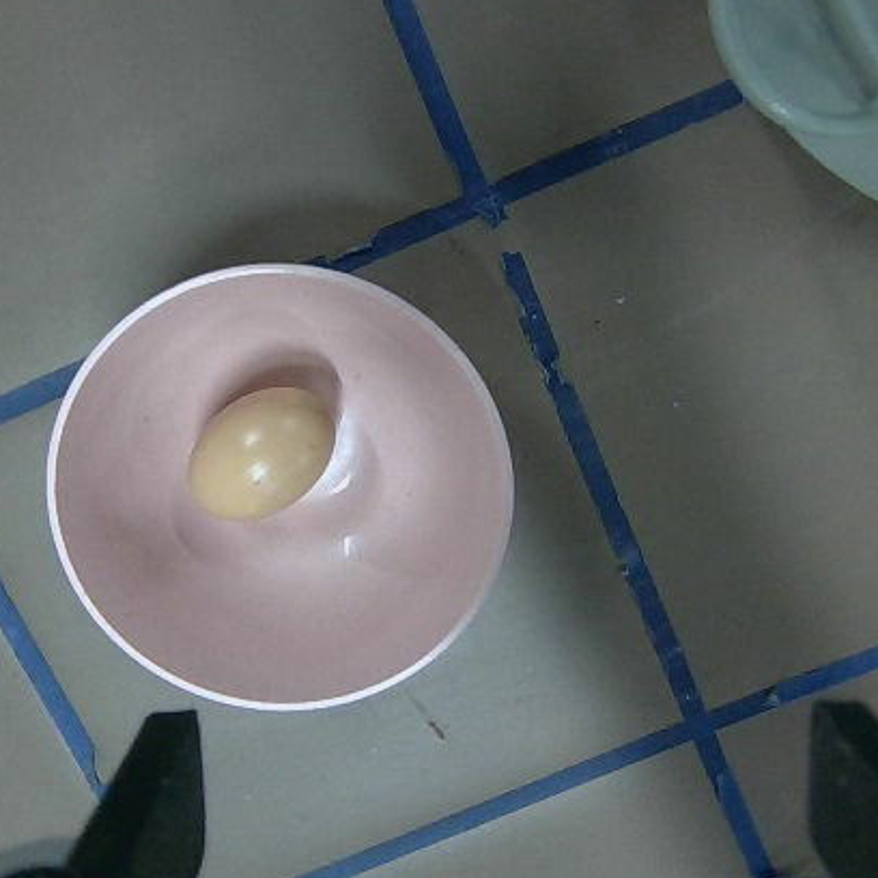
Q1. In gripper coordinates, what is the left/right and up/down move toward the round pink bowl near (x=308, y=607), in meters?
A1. To center the round pink bowl near (x=308, y=607) on the tool axis, the gripper moves 0.06 meters to the left and 0.06 meters down.

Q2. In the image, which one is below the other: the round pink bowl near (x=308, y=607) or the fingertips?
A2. The fingertips appear below the round pink bowl near (x=308, y=607) in the image.

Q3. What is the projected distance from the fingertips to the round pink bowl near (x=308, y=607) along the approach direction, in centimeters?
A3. Approximately 21 centimeters.

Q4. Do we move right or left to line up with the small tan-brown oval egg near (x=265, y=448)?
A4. I'd say left.

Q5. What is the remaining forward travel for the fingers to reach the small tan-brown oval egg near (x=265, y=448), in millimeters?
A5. Still 195 millimeters.

